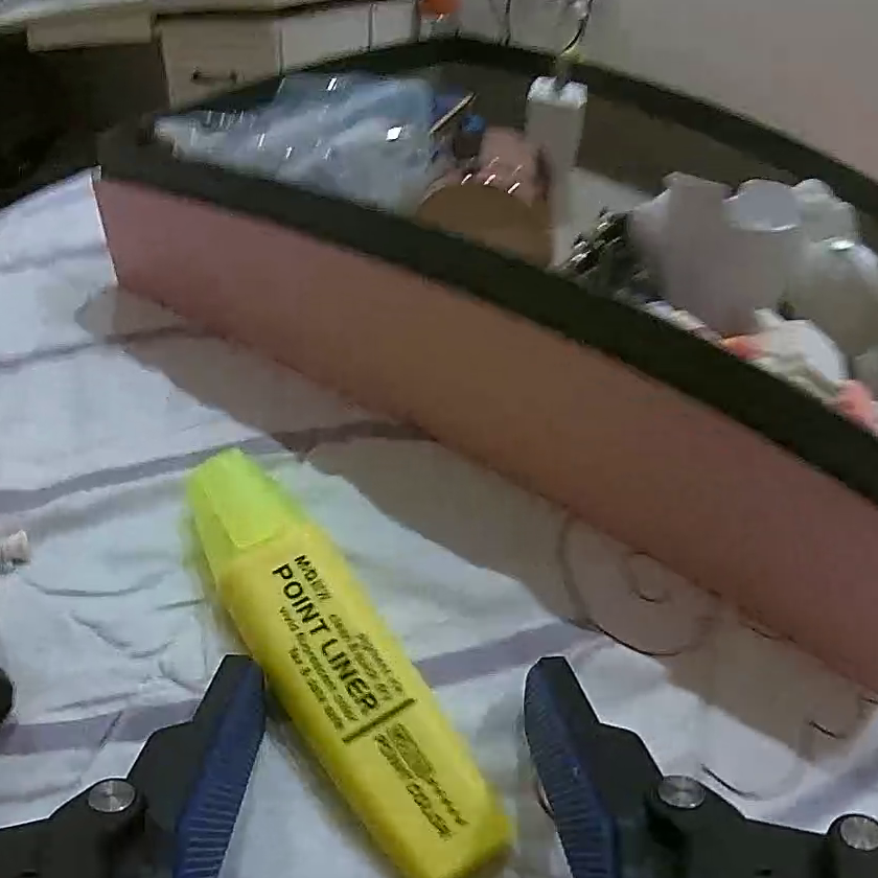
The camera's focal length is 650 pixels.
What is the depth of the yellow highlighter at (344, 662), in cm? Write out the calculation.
Physical size ≈ 2.3 cm
Edges: (281, 704), (391, 632)
Apparent size = sqrt((391 - 281)^2 + (704 - 632)^2) = 131 px
Distance = focal length * physical size / apparent size = 650 * 2.3 / 131 = 11.4 cm
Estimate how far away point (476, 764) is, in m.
0.11
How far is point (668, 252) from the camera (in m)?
0.18
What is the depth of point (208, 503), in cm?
13.5
